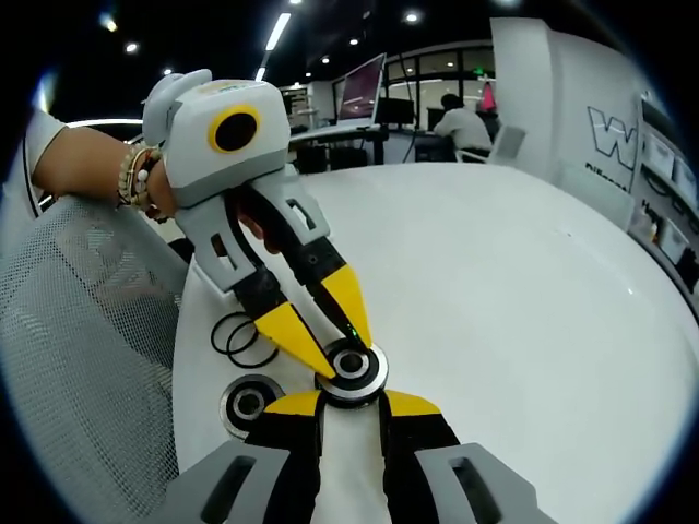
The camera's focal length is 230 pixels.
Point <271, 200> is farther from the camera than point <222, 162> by 4 cm.
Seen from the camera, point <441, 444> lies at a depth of 6 cm.
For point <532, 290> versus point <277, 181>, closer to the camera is point <277, 181>.
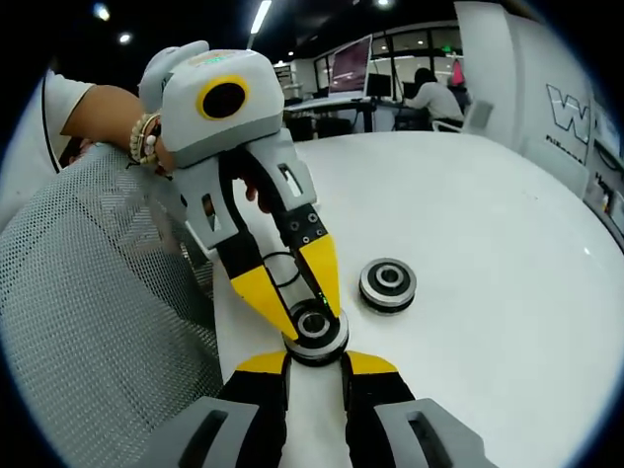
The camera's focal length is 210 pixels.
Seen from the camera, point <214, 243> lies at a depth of 11 cm.
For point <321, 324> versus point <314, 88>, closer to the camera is point <321, 324>.
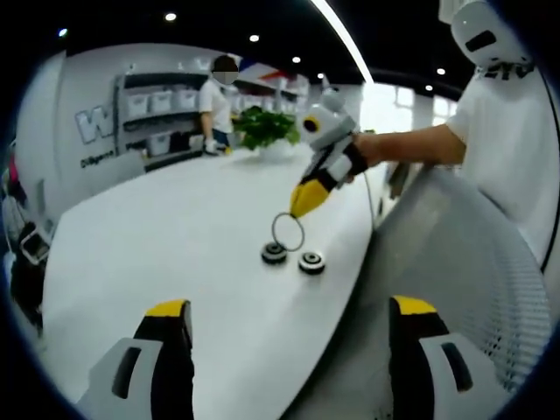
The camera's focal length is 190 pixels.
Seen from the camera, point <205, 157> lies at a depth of 116 cm.
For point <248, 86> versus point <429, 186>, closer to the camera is point <429, 186>.
